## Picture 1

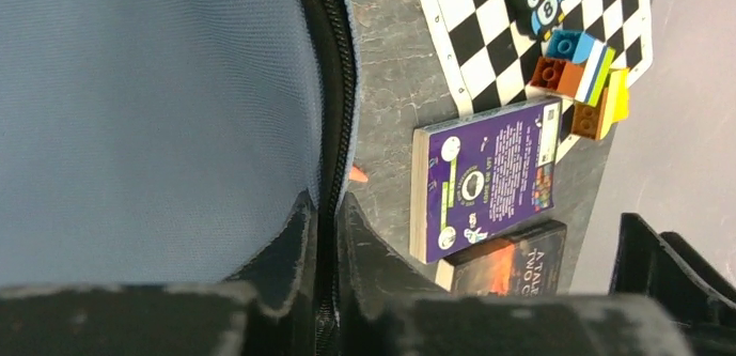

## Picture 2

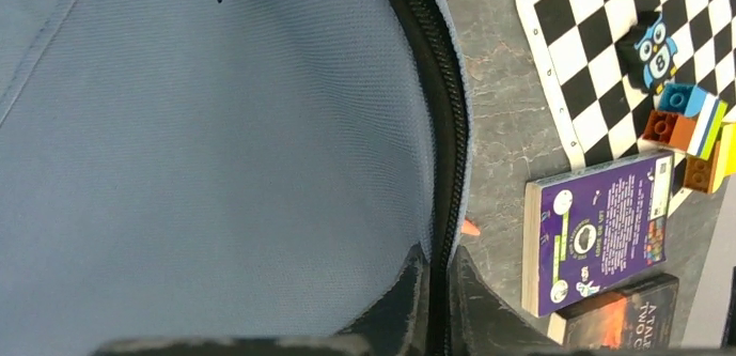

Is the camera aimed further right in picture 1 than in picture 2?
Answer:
yes
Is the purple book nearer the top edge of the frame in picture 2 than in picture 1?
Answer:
no
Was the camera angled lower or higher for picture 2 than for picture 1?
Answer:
higher
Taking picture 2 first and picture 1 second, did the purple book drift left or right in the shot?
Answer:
left
